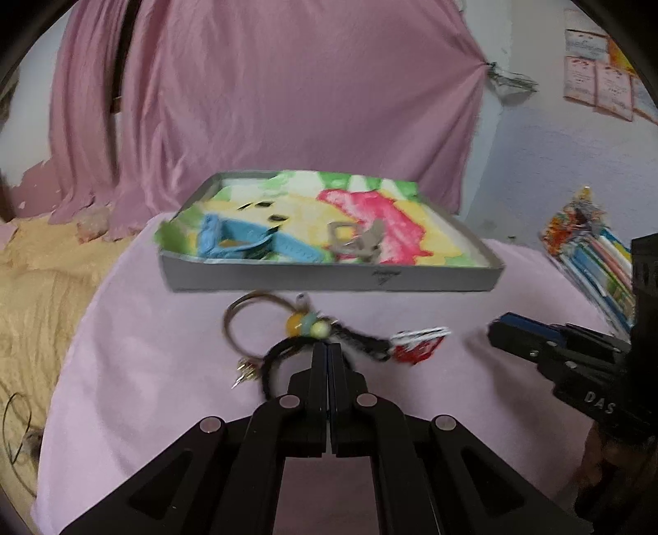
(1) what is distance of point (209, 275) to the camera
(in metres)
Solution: 0.177
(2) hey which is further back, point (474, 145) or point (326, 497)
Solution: point (474, 145)
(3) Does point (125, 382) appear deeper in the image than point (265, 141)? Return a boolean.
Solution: false
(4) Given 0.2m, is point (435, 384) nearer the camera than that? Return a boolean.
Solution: true
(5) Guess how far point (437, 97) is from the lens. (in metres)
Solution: 0.802
